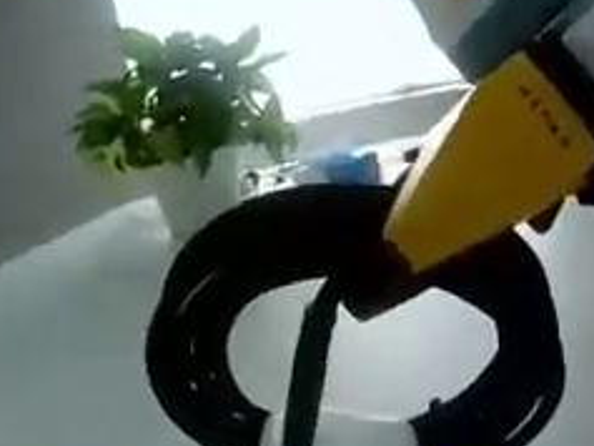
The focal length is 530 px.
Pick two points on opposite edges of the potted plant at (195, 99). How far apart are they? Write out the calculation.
True size ≈ 30.9 cm
Endpoints: (133, 172), (256, 31)
Apparent size = √((256 − 133)² + (172 − 31)²) = 187 px
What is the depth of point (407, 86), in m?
2.095
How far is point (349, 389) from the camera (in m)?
0.278
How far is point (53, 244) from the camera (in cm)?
117.2
